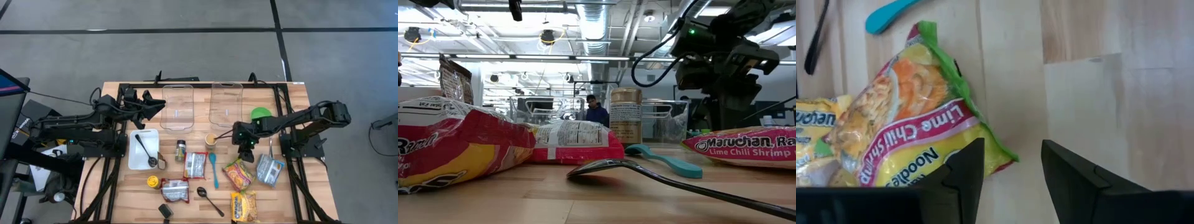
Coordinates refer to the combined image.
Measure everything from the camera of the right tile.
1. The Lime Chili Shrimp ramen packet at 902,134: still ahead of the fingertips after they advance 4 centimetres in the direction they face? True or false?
False
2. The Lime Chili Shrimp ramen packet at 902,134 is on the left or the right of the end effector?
Left
